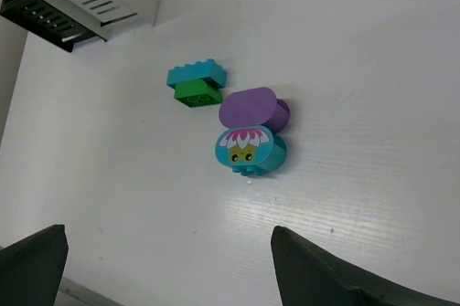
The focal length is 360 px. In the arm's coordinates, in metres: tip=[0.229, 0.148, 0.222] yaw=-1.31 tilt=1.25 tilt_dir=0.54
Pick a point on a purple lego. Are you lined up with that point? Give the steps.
Purple lego: pixel (258, 106)
Spot straight below the gripper: (334, 263)
Offset right in the picture ≈ -0.042 m
Offset up in the picture ≈ 0.145 m
Picture right, in the arm's axes = (cos(yaw), sin(yaw)) = (cos(-1.31), sin(-1.31)) = (0.258, -0.966)
Picture up, in the arm's axes = (-sin(yaw), cos(yaw)) = (0.966, 0.258)
Move = offset right * picture right + offset up * picture up = -0.042 * (0.258, -0.966) + 0.145 * (0.966, 0.258) = (0.129, 0.078) m
New position = tip + move = (0.229, 0.148) + (0.129, 0.078) = (0.358, 0.226) m
Length of the move = sqrt(0.129^2 + 0.078^2) = 0.151 m
Lined up (within 0.02 m)? 0.151 >= 0.02, so no
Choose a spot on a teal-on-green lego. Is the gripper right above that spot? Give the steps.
Teal-on-green lego: pixel (208, 71)
Spot straight below the gripper: (334, 263)
Offset right in the picture ≈ -0.096 m
Offset up in the picture ≈ 0.205 m
Picture right, in the arm's axes = (cos(yaw), sin(yaw)) = (cos(-1.31), sin(-1.31)) = (0.258, -0.966)
Picture up, in the arm's axes = (-sin(yaw), cos(yaw)) = (0.966, 0.258)
Move = offset right * picture right + offset up * picture up = -0.096 * (0.258, -0.966) + 0.205 * (0.966, 0.258) = (0.173, 0.146) m
New position = tip + move = (0.229, 0.148) + (0.173, 0.146) = (0.402, 0.294) m
Length of the move = sqrt(0.173^2 + 0.146^2) = 0.226 m
Lined up (within 0.02 m)? 0.226 >= 0.02, so no
